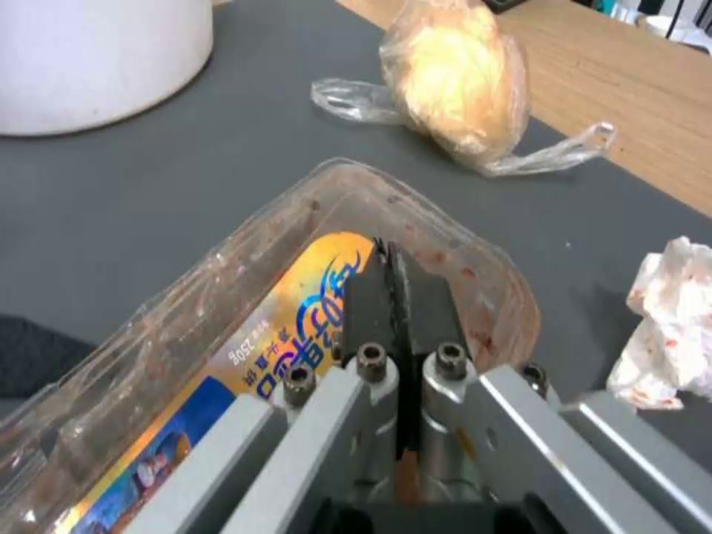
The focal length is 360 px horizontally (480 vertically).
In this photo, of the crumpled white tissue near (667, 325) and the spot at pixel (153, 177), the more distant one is the spot at pixel (153, 177).
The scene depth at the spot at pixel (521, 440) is 68 mm.
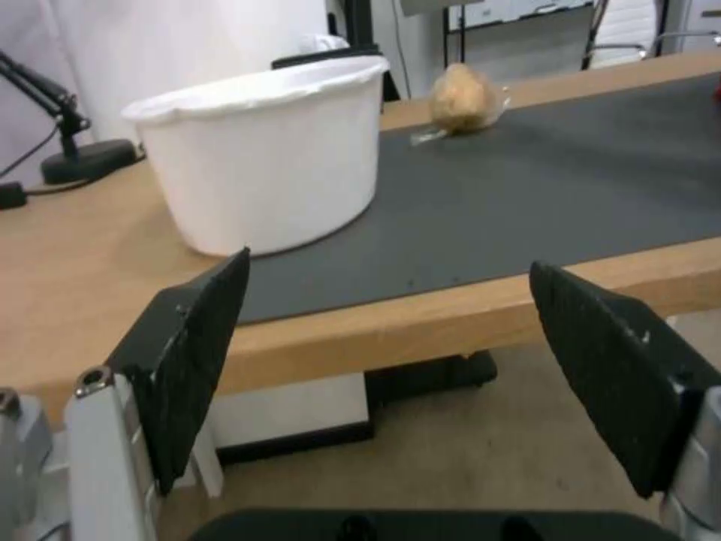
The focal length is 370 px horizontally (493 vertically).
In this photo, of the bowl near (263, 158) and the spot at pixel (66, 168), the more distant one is the spot at pixel (66, 168).
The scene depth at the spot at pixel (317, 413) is 1135 mm.
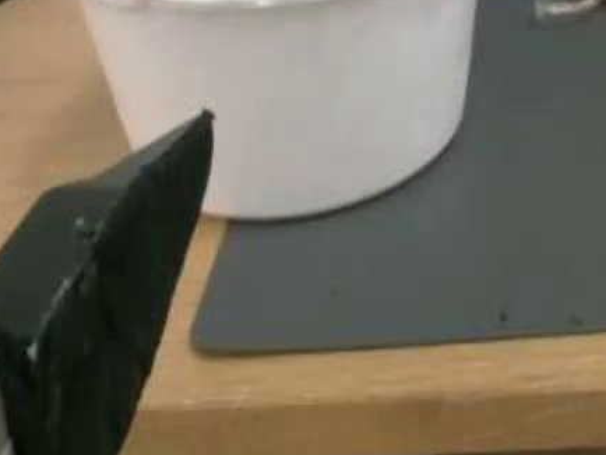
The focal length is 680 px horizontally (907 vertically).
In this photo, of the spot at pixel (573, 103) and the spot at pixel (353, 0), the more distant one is the spot at pixel (573, 103).
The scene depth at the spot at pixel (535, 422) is 245 mm.
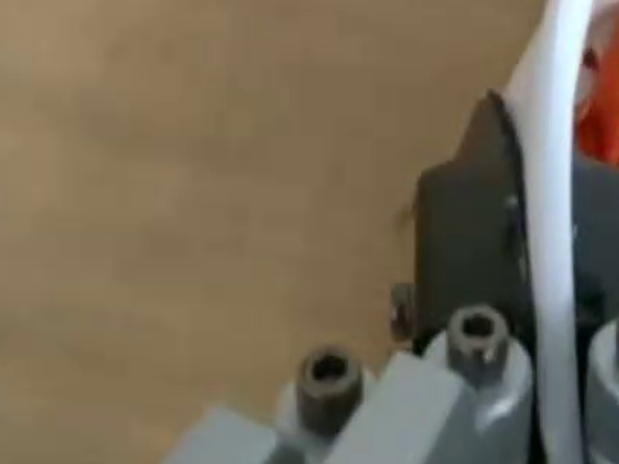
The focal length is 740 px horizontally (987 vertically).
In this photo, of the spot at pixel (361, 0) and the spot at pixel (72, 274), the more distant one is the spot at pixel (361, 0).
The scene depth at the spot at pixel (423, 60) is 214 mm.
